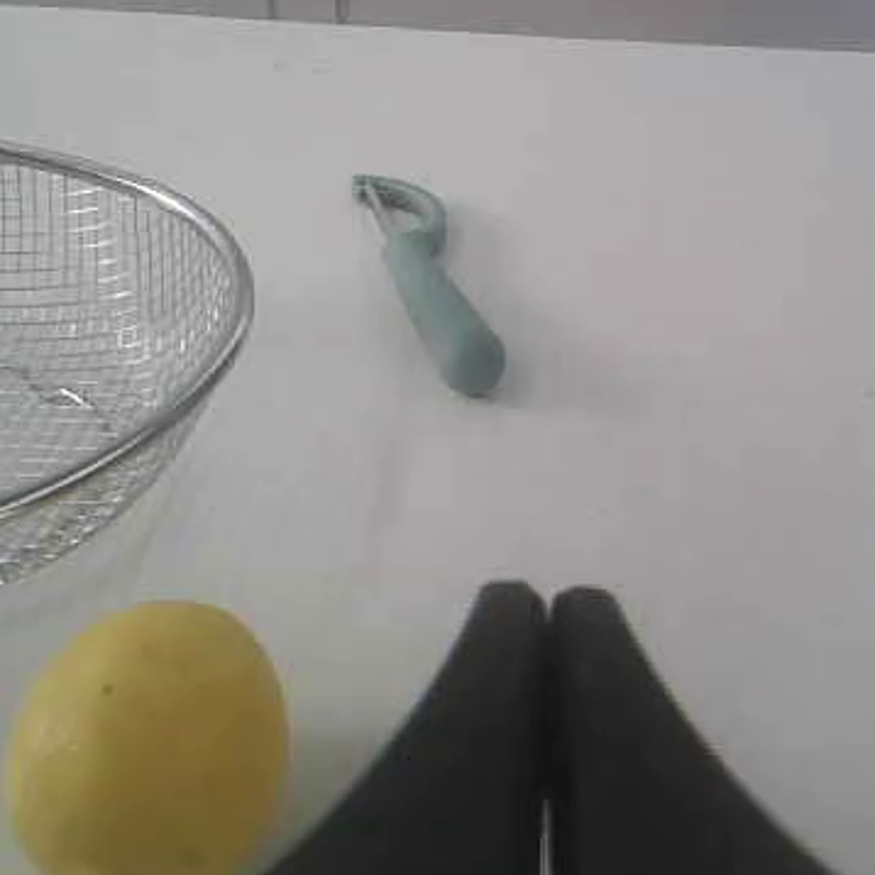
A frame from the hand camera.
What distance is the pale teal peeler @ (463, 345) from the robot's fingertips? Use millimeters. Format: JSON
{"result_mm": 301}
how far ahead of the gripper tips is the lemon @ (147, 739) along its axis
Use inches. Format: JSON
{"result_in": 4.1}
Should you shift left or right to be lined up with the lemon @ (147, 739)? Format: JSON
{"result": "left"}
